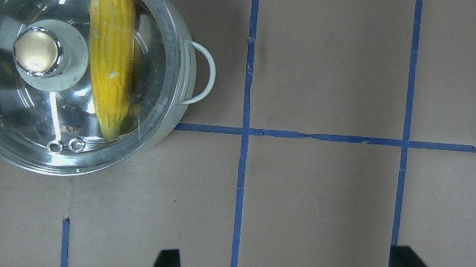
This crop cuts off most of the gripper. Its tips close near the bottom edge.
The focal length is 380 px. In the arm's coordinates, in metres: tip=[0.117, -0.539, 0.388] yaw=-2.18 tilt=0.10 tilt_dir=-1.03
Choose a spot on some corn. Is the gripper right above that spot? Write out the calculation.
Corn: at (111, 8)
Going straight down, the gripper lands at: (254, 161)
Gap right in the picture ≈ -0.165 m
Gap up in the picture ≈ 0.192 m
Picture right, in the arm's axes = (cos(yaw), sin(yaw)) = (cos(-2.18), sin(-2.18)) = (-0.572, -0.820)
Picture up, in the arm's axes = (-sin(yaw), cos(yaw)) = (0.820, -0.572)
Move = gap right * picture right + gap up * picture up = -0.165 * (-0.572, -0.820) + 0.192 * (0.820, -0.572) = (0.252, 0.025) m
Goal = tip + move = (0.117, -0.539) + (0.252, 0.025) = (0.369, -0.514) m
Distance to move = sqrt(0.252^2 + 0.025^2) = 0.253 m
Lined up (within 0.02 m)? 0.253 >= 0.02, so no
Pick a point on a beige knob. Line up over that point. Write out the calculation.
Beige knob: at (36, 49)
Going straight down, the gripper lands at: (254, 161)
Gap right in the picture ≈ -0.201 m
Gap up in the picture ≈ 0.128 m
Picture right, in the arm's axes = (cos(yaw), sin(yaw)) = (cos(-2.18), sin(-2.18)) = (-0.572, -0.820)
Picture up, in the arm's axes = (-sin(yaw), cos(yaw)) = (0.820, -0.572)
Move = gap right * picture right + gap up * picture up = -0.201 * (-0.572, -0.820) + 0.128 * (0.820, -0.572) = (0.220, 0.092) m
Goal = tip + move = (0.117, -0.539) + (0.220, 0.092) = (0.337, -0.447) m
Distance to move = sqrt(0.220^2 + 0.092^2) = 0.238 m
Lined up before moving (within 0.02 m)? 0.238 >= 0.02, so no
